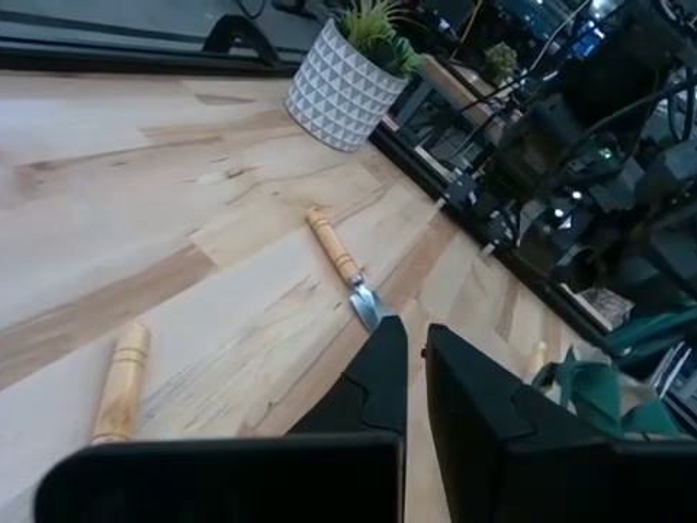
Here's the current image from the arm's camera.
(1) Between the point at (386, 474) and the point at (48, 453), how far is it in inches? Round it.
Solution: Roughly 10 inches
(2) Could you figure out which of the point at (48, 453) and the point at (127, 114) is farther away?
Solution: The point at (127, 114)
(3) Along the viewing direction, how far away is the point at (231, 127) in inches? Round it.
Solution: Roughly 21 inches
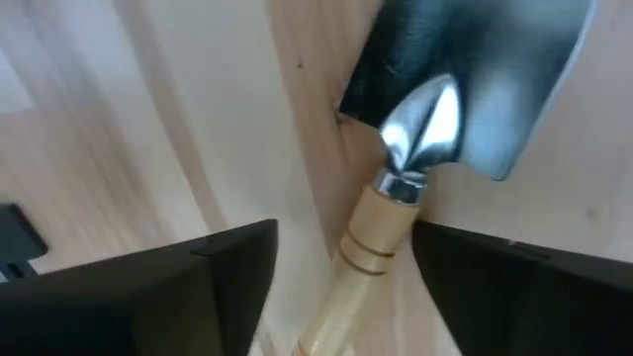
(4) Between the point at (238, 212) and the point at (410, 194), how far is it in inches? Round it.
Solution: Roughly 2 inches
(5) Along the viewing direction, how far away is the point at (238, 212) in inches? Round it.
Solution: Roughly 4 inches
